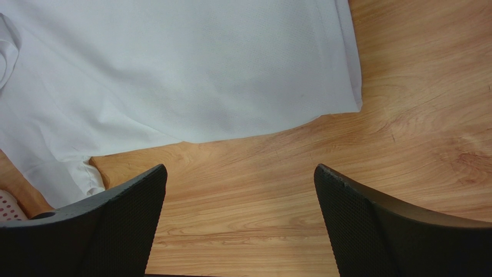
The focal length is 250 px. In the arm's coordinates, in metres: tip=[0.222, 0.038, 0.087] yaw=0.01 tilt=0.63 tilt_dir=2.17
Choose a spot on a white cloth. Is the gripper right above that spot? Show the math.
White cloth: pixel (142, 74)
Going straight down, the gripper lands at: (276, 127)
Error right in the image ≈ -0.142 m
Error up in the image ≈ 0.040 m
Image right, in the arm's axes = (cos(yaw), sin(yaw)) = (cos(0.01), sin(0.01)) = (1.000, 0.010)
Image up, in the arm's axes = (-sin(yaw), cos(yaw)) = (-0.010, 1.000)
Move = error right · image right + error up · image up = -0.142 · (1.000, 0.010) + 0.040 · (-0.010, 1.000) = (-0.142, 0.039) m
Goal = tip + move = (0.222, 0.038) + (-0.142, 0.039) = (0.080, 0.077) m
Distance to move = √((-0.142)² + 0.039²) = 0.147 m
Lined up (within 0.02 m)? 0.147 ≥ 0.02, so no
